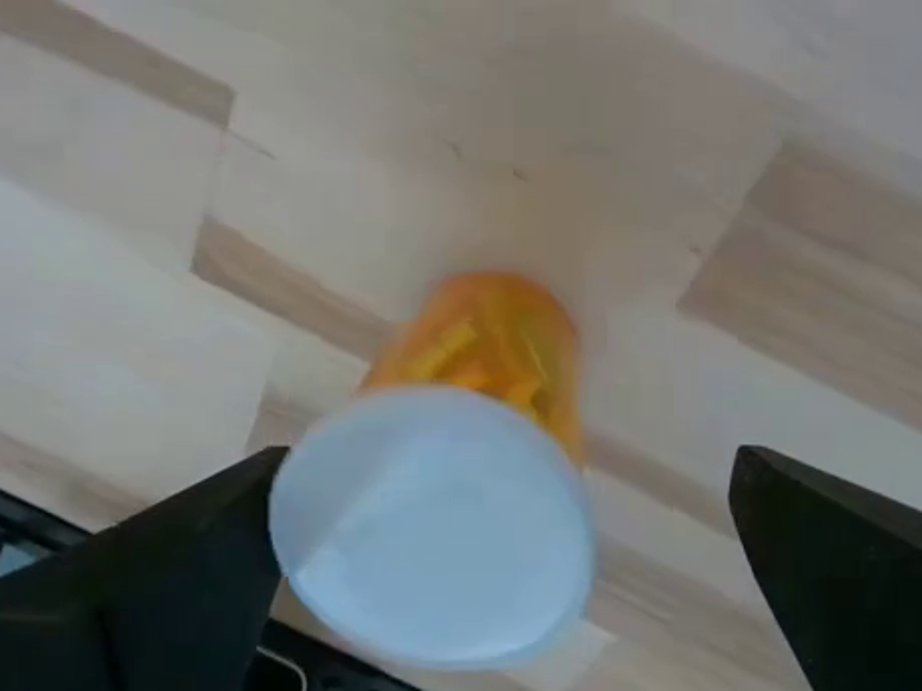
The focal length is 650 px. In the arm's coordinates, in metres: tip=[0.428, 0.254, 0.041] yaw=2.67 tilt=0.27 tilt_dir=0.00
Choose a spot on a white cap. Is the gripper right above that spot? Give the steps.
White cap: at (307, 541)
Going straight down, the gripper lands at: (518, 474)
Offset right in the image ≈ -0.026 m
Offset up in the image ≈ 0.002 m
Image right, in the arm's axes = (cos(yaw), sin(yaw)) = (cos(2.67), sin(2.67)) = (-0.891, 0.454)
Image up, in the arm's axes = (-sin(yaw), cos(yaw)) = (-0.454, -0.891)
Move = offset right × image right + offset up × image up = -0.026 × (-0.891, 0.454) + 0.002 × (-0.454, -0.891) = (0.022, -0.014) m
Target = tip + move = (0.428, 0.254) + (0.022, -0.014) = (0.450, 0.240) m
Length of the move = √(0.022² + (-0.014)²) = 0.026 m
Lined up (within 0.02 m)? 0.026 ≥ 0.02, so no
